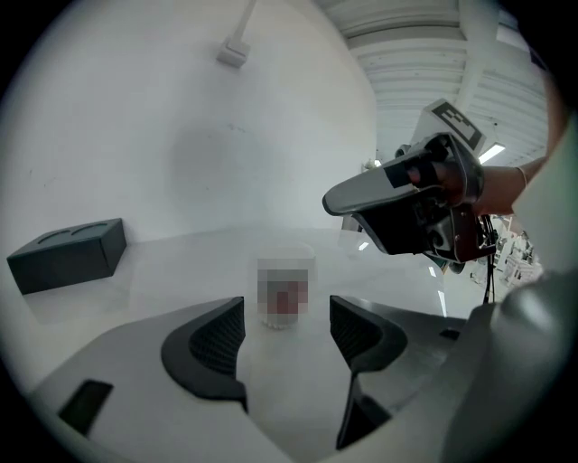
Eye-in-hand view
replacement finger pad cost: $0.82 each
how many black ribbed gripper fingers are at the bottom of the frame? two
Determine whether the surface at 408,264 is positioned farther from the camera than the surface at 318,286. Yes.
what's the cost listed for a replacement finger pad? It's listed at $0.82 each.
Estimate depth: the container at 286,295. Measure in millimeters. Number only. 109
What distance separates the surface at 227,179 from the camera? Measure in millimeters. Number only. 360
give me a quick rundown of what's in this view A gripper with black ribbed fingers is pointed across a white surface at a small cup-like object that's been pixelated. A dark grey box sits on the left by a white wall, and on the right a person's arm reaches in with a dark handheld device. The background on the right opens into a larger room with a white ceiling and lights.
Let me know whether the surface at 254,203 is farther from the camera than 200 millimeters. Yes.
